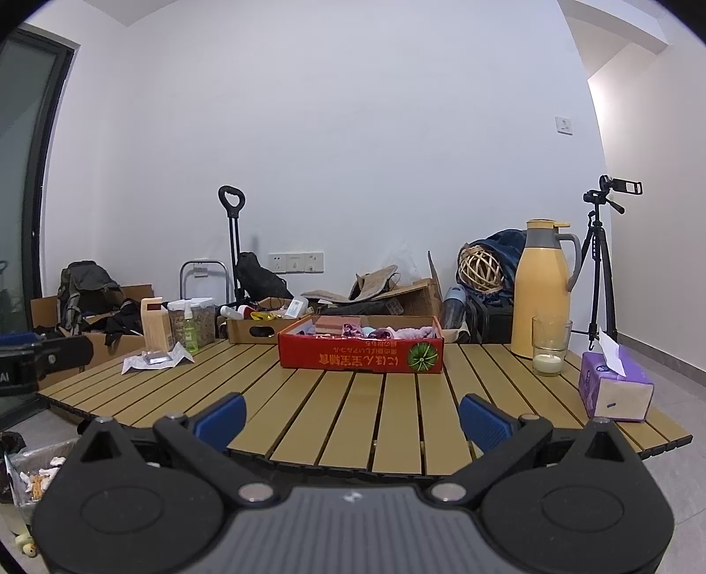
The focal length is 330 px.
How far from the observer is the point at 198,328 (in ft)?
2.63

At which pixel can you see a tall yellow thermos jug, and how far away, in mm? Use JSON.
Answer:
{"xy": [540, 289], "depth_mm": 610}

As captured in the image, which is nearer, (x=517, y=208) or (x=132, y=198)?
(x=517, y=208)

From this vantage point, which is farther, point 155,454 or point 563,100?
point 563,100

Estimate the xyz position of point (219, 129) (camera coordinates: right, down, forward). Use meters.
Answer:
(-0.676, -0.950, 1.338)

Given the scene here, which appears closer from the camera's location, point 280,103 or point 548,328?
point 548,328

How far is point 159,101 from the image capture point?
133.5 cm

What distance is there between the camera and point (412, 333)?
0.74 metres

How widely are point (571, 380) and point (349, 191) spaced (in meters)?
1.13

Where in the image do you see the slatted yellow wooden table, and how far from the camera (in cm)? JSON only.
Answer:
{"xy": [397, 397], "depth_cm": 50.8}

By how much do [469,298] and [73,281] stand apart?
185.5 centimetres

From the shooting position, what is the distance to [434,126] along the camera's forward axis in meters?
1.21

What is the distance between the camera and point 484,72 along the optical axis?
1117mm

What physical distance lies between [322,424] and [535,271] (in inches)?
20.79

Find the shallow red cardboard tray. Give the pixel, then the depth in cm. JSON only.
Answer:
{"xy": [360, 353], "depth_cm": 61.3}

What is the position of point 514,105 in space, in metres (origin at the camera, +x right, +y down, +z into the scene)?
(0.731, -0.978, 1.131)

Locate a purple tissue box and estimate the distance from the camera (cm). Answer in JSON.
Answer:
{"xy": [615, 389], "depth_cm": 33.5}

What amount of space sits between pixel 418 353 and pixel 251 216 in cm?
113.3

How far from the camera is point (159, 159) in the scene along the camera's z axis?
4.593 feet

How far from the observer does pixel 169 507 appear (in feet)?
0.15

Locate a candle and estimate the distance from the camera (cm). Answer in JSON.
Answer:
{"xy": [550, 347], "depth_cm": 53.6}

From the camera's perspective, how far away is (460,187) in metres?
1.25
